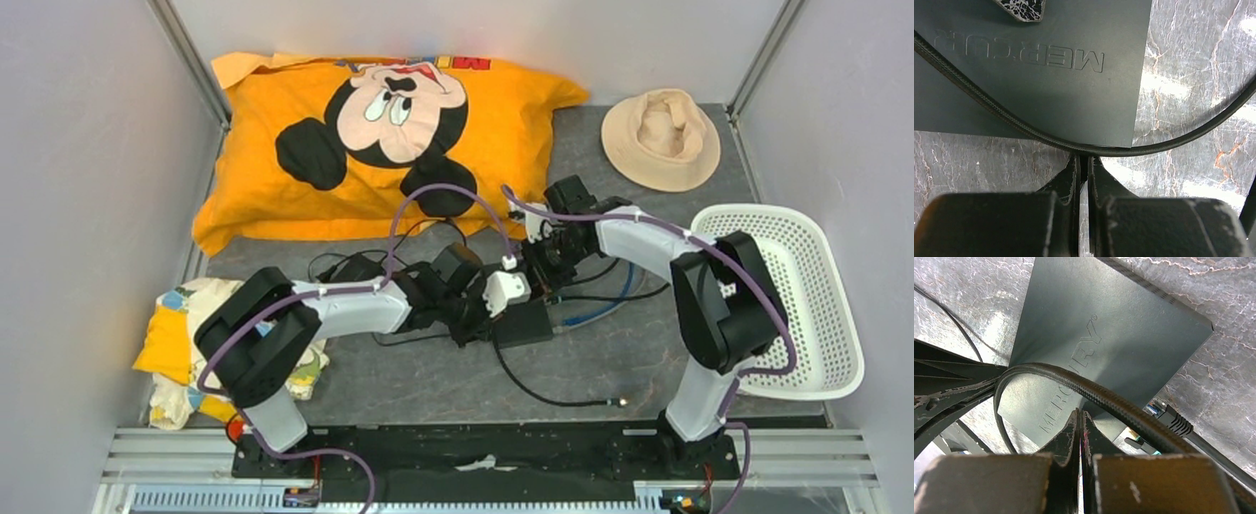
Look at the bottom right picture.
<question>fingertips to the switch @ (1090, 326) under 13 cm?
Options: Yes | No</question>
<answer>Yes</answer>
